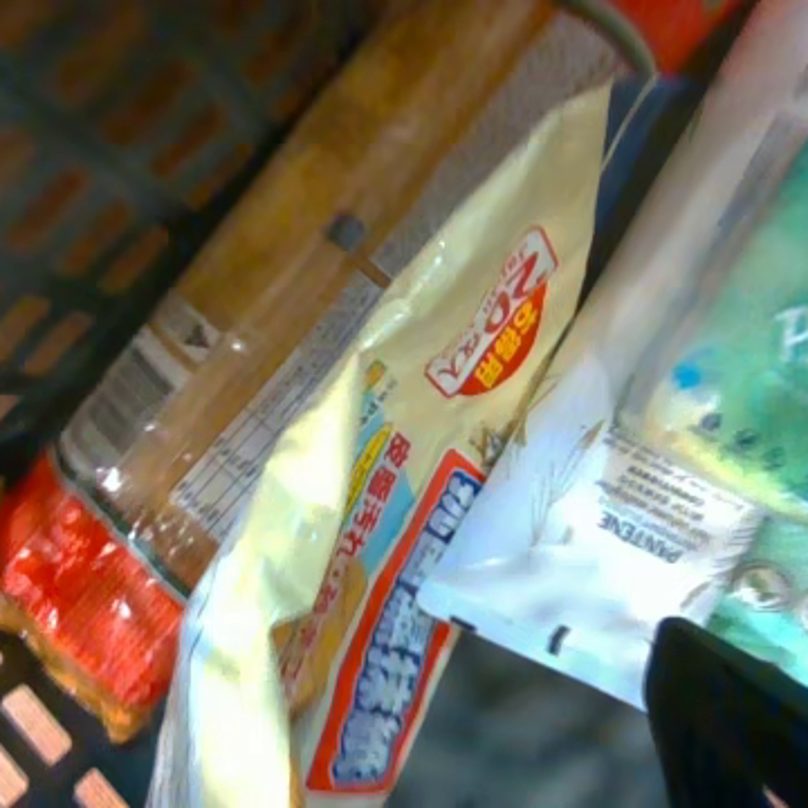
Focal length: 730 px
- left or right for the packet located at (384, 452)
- Right
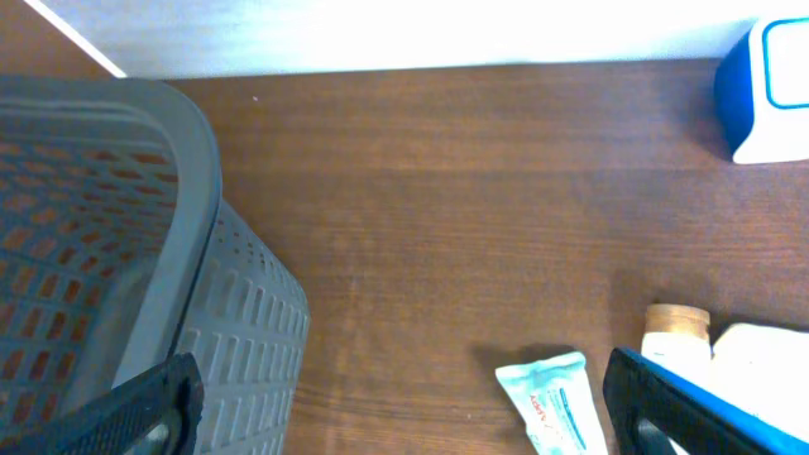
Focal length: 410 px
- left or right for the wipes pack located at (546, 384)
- Right
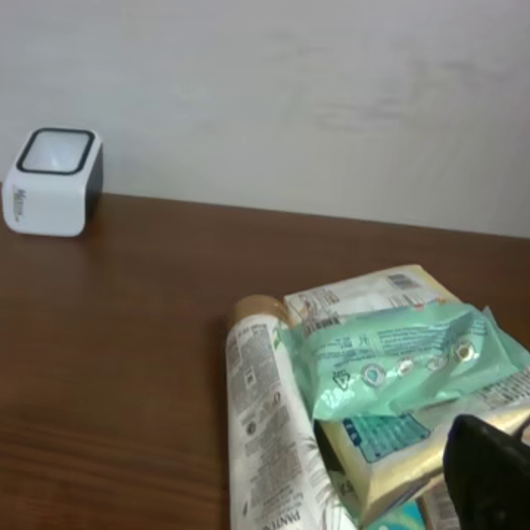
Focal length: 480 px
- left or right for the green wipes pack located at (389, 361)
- Right
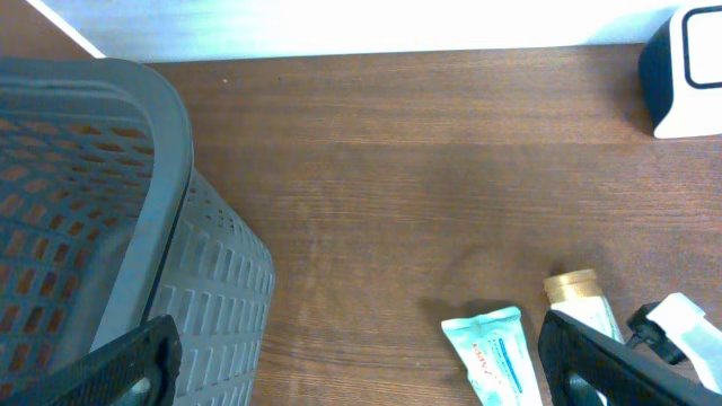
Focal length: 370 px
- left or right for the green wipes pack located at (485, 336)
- Right
